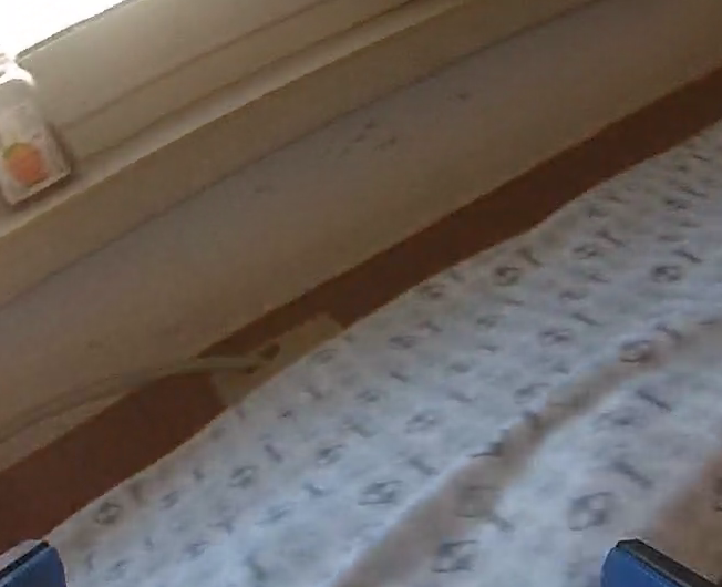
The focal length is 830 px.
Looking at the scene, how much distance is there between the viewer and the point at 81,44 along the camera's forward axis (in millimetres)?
462

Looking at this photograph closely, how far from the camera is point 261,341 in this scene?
411 millimetres

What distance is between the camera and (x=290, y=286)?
44.2 centimetres

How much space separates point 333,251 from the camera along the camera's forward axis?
0.448m

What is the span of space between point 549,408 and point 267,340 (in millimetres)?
207

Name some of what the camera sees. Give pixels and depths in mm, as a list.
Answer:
- small jar [12,133]: 390 mm
- white garment [594,388]: 228 mm

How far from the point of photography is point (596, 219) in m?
0.352

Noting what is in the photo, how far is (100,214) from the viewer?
359 millimetres

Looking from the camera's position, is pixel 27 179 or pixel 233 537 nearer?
pixel 233 537

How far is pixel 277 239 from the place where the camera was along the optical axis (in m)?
0.434

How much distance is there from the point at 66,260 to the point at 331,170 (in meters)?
0.151

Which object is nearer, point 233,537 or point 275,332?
point 233,537

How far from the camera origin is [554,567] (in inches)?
6.69

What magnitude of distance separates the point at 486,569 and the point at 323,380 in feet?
0.511

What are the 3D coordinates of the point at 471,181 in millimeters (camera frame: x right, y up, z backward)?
(64, 65, -472)

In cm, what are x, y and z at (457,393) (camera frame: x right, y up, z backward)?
(3.3, -3.4, -27.7)

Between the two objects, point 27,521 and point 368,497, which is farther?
point 27,521

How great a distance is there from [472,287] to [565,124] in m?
0.190
